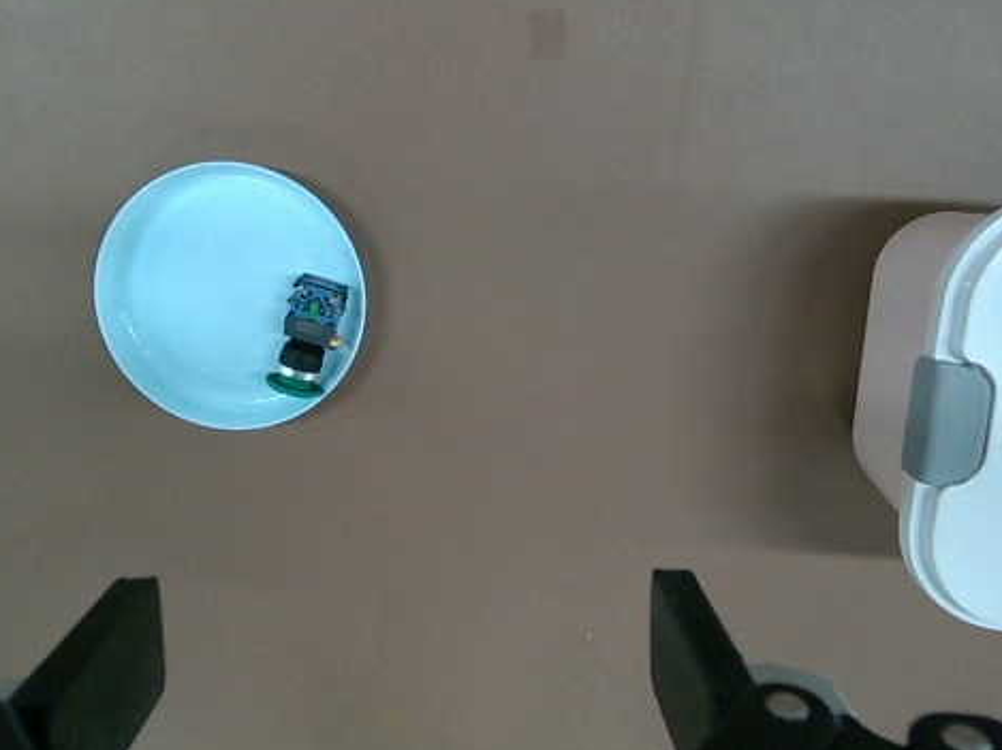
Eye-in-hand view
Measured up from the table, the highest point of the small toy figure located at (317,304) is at thirty-one millimetres.
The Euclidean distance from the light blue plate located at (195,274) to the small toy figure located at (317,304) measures ninety-three millimetres.
